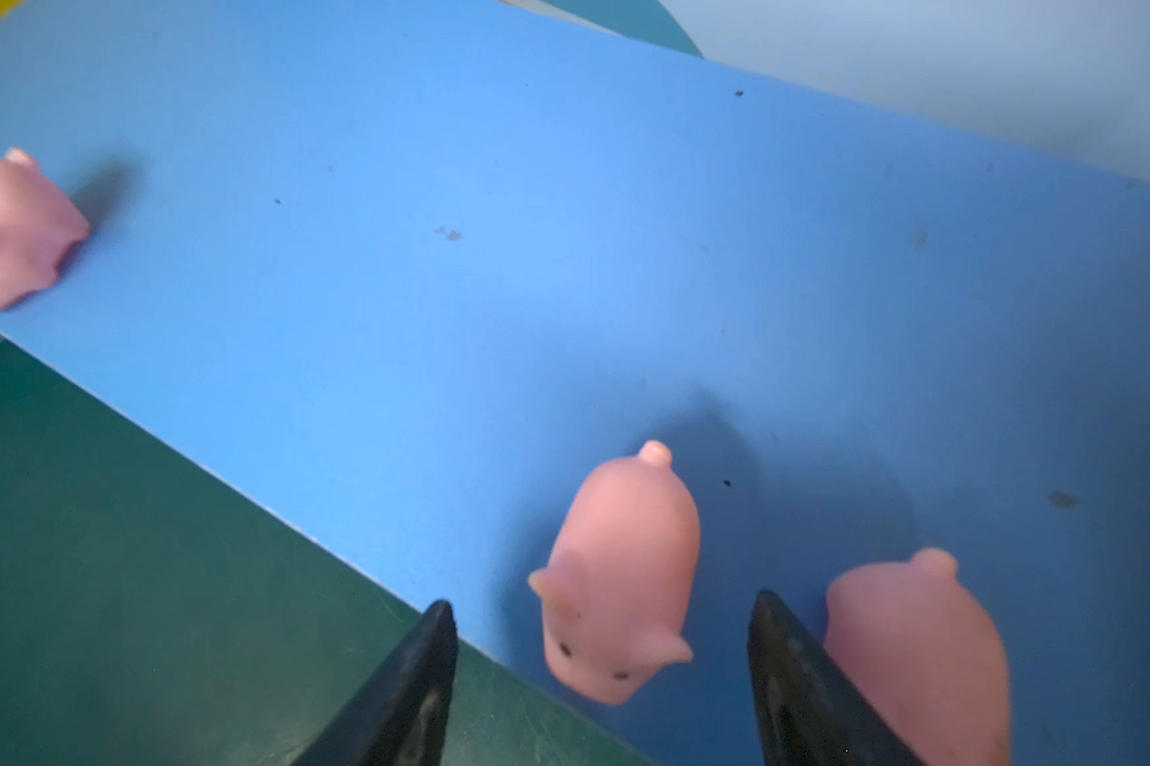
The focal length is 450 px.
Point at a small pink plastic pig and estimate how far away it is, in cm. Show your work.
Pixel: (612, 587)
Edge pixels: (547, 567), (693, 576)
Apparent span = √((693 - 547)² + (576 - 567)²) = 146 px
True span ≈ 3.1 cm
Distance from the camera = focal length × true span / apparent span = 450 × 3.1 / 146 = 9.6 cm
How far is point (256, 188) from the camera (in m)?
0.162
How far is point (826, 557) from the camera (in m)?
0.109
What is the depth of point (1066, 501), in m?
0.110
